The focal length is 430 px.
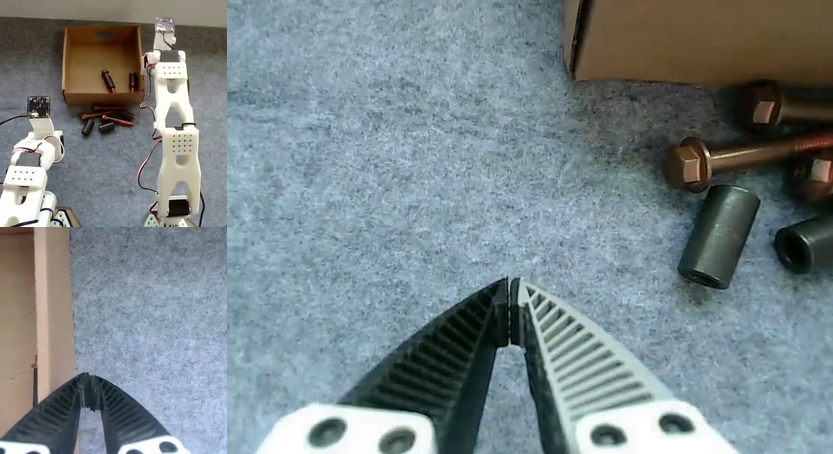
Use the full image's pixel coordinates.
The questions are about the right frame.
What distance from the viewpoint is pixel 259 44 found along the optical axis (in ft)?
0.528

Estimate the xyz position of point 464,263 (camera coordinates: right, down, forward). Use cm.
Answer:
(-2.0, 1.4, 14.8)

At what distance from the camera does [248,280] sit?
0.145m

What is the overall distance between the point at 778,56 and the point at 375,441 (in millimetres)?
164

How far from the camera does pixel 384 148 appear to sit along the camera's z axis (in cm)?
15.5

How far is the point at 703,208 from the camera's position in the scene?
0.148m

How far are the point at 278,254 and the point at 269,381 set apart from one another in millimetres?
41

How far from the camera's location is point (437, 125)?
0.516 feet

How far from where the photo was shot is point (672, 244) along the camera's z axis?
0.152m

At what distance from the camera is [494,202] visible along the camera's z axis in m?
0.153

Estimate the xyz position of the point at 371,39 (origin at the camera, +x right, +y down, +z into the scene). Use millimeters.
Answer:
(-57, -69, 163)

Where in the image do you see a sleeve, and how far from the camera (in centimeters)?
[719, 235], 14.0 centimeters

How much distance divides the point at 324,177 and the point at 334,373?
0.067 metres

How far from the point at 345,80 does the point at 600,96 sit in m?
0.095

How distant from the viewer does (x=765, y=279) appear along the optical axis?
15.1cm

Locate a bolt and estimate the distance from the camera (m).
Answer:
(743, 155), 0.150 m
